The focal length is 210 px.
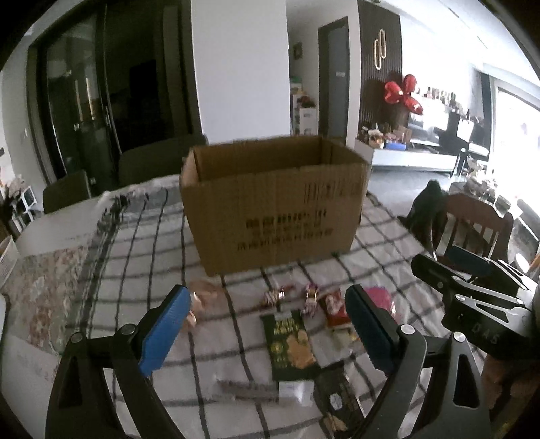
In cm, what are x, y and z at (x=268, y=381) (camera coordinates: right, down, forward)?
(0.1, 16.0, 17.7)

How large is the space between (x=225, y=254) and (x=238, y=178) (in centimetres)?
10.8

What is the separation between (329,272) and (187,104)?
138.1 centimetres

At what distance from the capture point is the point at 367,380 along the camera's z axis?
163mm

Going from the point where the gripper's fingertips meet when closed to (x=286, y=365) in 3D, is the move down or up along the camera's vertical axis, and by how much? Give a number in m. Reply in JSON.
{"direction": "down", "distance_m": 0.109}

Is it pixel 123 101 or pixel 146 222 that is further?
pixel 123 101

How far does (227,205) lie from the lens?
218 millimetres

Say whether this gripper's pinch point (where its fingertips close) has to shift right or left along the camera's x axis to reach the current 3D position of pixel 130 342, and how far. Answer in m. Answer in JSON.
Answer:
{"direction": "left", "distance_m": 0.055}

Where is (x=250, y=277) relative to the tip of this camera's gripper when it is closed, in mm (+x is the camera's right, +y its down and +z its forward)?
(-24, 33, 160)

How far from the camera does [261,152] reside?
1.082 feet

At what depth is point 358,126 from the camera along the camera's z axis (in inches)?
83.27

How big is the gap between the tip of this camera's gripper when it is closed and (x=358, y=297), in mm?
58

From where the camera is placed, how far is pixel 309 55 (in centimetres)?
262.3

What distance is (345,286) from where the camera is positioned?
269 mm

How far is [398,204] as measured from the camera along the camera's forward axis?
68.61 inches

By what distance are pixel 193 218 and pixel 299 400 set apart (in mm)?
224

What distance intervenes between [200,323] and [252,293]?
0.262ft

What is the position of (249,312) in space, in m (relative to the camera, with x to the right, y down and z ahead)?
(-0.022, 0.104, 0.247)

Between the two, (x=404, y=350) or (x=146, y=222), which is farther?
(x=146, y=222)

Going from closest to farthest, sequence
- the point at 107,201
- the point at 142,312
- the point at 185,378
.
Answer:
the point at 185,378, the point at 142,312, the point at 107,201

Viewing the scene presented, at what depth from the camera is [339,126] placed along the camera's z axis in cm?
270.0

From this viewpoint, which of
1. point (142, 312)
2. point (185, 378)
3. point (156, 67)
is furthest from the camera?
point (156, 67)

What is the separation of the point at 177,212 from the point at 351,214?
0.358m

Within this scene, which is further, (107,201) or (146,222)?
(107,201)

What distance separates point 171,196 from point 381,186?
218.1 cm

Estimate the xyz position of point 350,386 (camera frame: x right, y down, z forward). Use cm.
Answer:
(8.6, 16.4, 15.9)

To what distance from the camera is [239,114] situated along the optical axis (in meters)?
1.184
